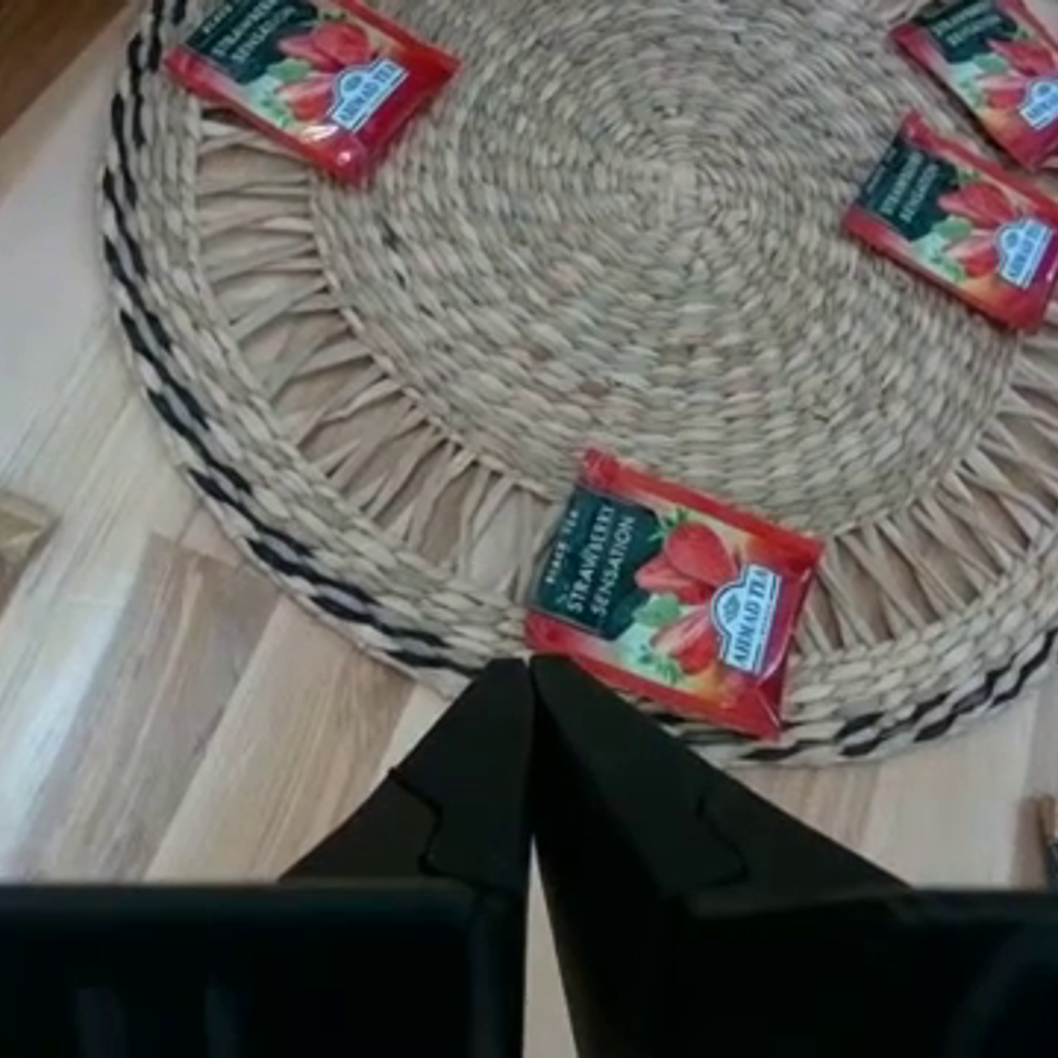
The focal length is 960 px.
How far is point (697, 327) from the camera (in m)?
0.307
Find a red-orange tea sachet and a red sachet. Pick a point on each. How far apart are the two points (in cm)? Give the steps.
Red-orange tea sachet: at (671, 589), depth ≈ 26.5 cm
Red sachet: at (307, 63), depth ≈ 30.9 cm
Gap in the image plane ≈ 20.1 cm
Depth gap = 30.9 - 26.5 = 4.4 cm
Distance = √(gap in the image plane² + depth gap²) = √(20.1² + 4.4²) = 20.6 cm
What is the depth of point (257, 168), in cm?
30.1
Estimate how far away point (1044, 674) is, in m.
0.289
